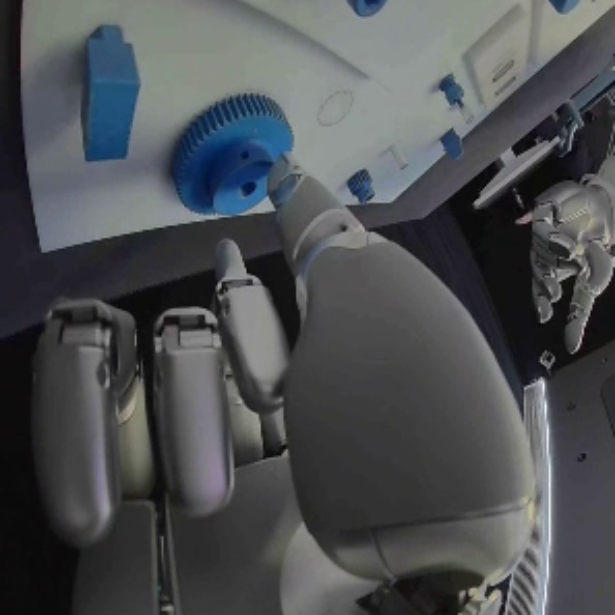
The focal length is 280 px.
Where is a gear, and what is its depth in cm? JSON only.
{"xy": [228, 156], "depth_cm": 10.8}
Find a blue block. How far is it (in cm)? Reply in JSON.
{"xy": [110, 92], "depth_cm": 4.8}
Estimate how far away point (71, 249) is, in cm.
11.5
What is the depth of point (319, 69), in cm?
11.3
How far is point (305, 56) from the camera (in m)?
0.10
